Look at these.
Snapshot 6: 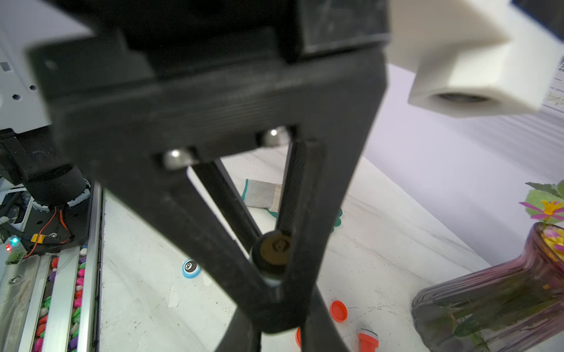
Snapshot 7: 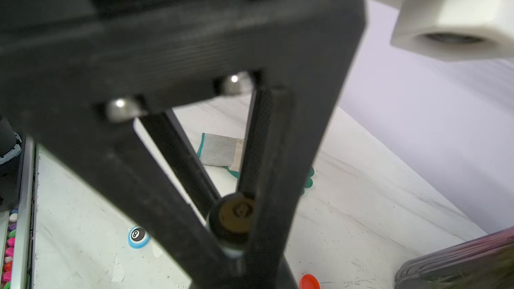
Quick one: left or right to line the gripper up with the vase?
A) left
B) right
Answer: B)
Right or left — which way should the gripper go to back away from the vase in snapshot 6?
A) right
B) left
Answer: B)
